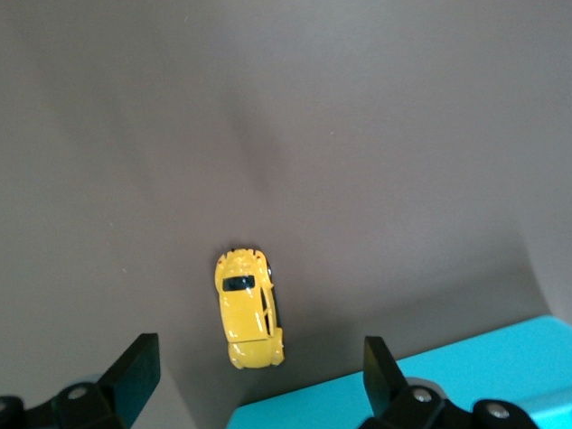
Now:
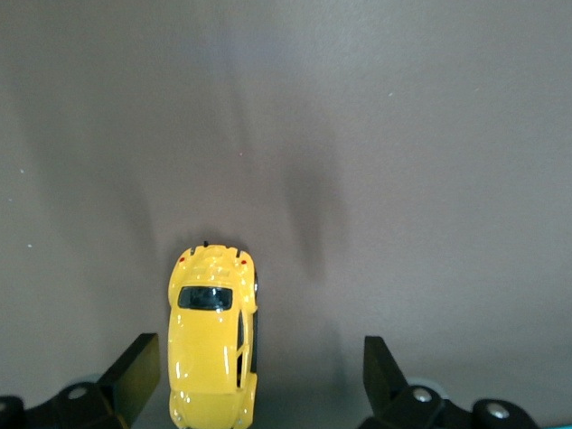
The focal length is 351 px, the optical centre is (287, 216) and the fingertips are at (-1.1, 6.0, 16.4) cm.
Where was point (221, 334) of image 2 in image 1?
[252, 305]
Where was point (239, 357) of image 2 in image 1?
[265, 316]
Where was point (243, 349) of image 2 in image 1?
[267, 311]
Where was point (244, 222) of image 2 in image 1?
[254, 232]
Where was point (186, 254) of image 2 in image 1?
[222, 258]
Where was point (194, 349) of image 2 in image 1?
[237, 316]
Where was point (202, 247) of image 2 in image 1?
[231, 252]
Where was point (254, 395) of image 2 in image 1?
[281, 341]
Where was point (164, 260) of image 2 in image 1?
[209, 264]
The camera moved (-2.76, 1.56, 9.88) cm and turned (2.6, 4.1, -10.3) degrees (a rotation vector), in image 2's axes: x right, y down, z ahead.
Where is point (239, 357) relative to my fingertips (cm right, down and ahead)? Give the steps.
In image 1: (265, 316)
Lens distortion: small
Without the rotation = (265, 316) rotated by (-2.6, -4.1, 10.3) degrees = (220, 326)
Parallax in y = 326 - 357 = -31 px
Pixels from centre = 326 - 216 = 110 px
Depth = (focal length · move down - pixels from centre · move ahead) / parallax = (351 · 1.56 - 110 · 9.88) / (-31) = (547.56 - 1086.8) / (-31) = -539.24 / (-31) = 17.4 cm
Right of the camera = (x - centre x) · depth / focal length = (239 - 287) · 17.4 / 351 = -2.4 cm
Down from the camera = (y - centre y) · depth / focal length = (357 - 216) · 17.4 / 351 = 7.0 cm
From the fingertips = (right, down, depth) - fingertips = (-2.4, 7.0, 17.4) - (-1.1, 6.0, 16.4) = (-1.3, 1.0, 1.0) cm
Is that point where the fingertips would close? maybe
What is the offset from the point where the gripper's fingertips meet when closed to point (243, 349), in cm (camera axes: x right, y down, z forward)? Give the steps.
In image 1: (267, 311)
Lens distortion: small
Without the rotation = (267, 311) rotated by (-2.6, -4.1, 10.3) degrees = (223, 322)
Parallax in y = 322 - 349 = -27 px
Pixels from centre = 322 - 216 = 106 px
Depth = (focal length · move down - pixels from centre · move ahead) / parallax = (351 · 1.56 - 106 · 9.88) / (-27) = (547.56 - 1047.28) / (-27) = -499.72 / (-27) = 18.5 cm
Right of the camera = (x - centre x) · depth / focal length = (243 - 287) · 18.5 / 351 = -2.3 cm
Down from the camera = (y - centre y) · depth / focal length = (349 - 216) · 18.5 / 351 = 7.0 cm
From the fingertips = (right, down, depth) - fingertips = (-2.3, 7.0, 18.5) - (-1.1, 6.0, 16.4) = (-1.2, 1.0, 2.1) cm
Is that point where the fingertips would close? no
